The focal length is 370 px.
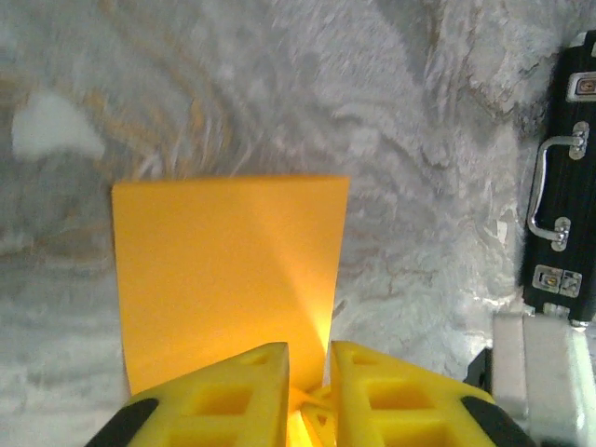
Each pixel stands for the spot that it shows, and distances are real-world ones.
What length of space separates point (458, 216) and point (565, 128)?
186 mm

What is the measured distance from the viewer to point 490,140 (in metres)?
0.293

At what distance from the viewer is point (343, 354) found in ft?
0.264

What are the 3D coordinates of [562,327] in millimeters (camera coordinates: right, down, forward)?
(86, 34, 119)

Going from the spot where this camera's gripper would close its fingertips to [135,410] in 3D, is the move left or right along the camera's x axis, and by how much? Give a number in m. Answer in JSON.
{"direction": "left", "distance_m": 0.029}

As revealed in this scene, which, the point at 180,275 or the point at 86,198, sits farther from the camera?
the point at 180,275

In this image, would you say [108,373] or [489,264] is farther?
[489,264]

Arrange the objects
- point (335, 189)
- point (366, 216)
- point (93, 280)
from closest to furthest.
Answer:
point (93, 280)
point (335, 189)
point (366, 216)

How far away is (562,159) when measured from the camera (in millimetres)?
366

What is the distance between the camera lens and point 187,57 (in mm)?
119

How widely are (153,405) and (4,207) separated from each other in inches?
2.80

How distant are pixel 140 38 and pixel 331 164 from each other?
0.095m

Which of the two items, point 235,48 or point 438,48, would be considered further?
point 438,48

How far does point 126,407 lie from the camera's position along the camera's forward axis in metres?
0.062

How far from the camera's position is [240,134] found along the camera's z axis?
0.138m

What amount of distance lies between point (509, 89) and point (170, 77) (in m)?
0.288

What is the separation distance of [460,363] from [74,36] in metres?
0.374

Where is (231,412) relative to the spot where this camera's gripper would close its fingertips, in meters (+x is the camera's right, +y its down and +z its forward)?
(-0.016, 0.003, -0.020)

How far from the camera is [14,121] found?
0.092m

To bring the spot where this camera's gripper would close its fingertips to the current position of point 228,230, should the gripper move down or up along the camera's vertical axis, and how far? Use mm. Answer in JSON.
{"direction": "up", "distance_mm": 33}

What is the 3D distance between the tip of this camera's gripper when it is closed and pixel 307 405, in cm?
10.3

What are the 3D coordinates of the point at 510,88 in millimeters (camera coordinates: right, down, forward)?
(173, -113, 300)

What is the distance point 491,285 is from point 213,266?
1.031ft

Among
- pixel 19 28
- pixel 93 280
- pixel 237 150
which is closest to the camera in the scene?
pixel 19 28

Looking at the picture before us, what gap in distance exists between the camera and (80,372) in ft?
0.378

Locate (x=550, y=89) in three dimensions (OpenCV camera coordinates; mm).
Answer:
(253, -137, 369)

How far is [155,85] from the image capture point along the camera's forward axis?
11.4 centimetres
